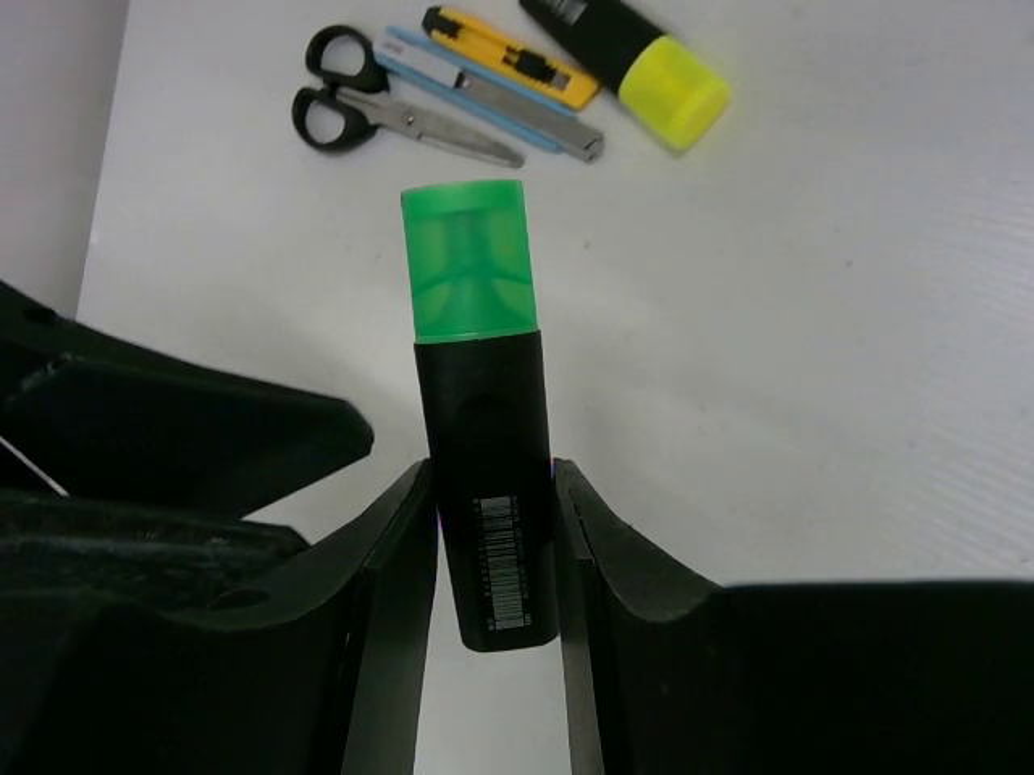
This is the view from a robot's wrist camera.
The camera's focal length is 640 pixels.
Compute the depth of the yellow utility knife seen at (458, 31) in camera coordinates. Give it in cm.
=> ~28.4 cm
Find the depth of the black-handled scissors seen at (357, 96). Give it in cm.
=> ~32.4 cm
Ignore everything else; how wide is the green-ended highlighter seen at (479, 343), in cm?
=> ~2.6 cm
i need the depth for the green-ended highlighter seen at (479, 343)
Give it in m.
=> ~0.131 m
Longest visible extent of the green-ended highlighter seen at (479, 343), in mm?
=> ~103 mm
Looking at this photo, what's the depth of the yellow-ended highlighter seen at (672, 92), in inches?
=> ~8.6 in
